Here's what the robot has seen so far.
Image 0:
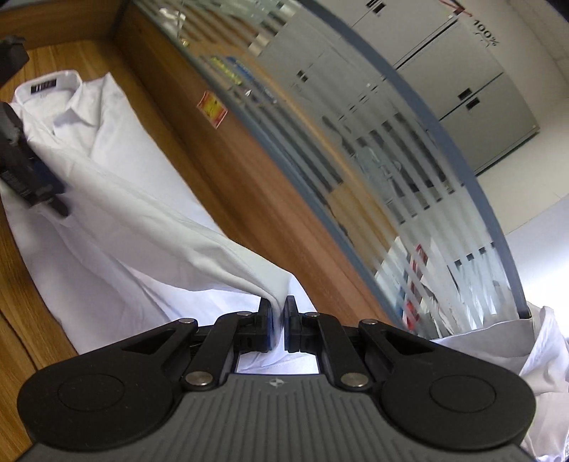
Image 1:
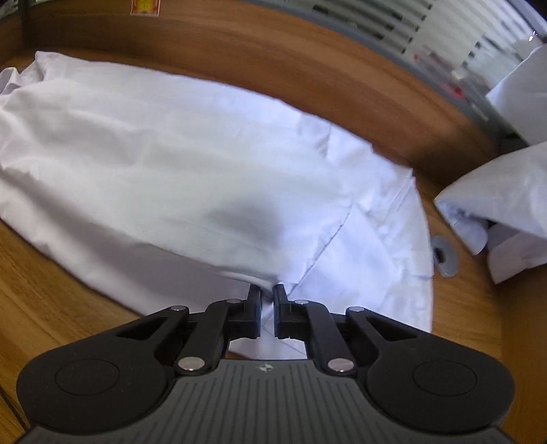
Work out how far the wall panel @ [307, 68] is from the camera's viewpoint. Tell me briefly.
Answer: Around 30 cm.
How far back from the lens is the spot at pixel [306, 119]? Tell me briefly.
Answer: Close to 30 cm.
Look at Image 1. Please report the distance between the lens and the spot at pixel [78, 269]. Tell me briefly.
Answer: 15 cm, roughly.
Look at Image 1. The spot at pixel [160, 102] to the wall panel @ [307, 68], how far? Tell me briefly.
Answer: approx 20 cm
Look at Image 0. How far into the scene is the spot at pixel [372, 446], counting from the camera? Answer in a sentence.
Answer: It's about 3 cm away.
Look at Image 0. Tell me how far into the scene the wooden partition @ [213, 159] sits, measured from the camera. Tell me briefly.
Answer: Close to 45 cm.
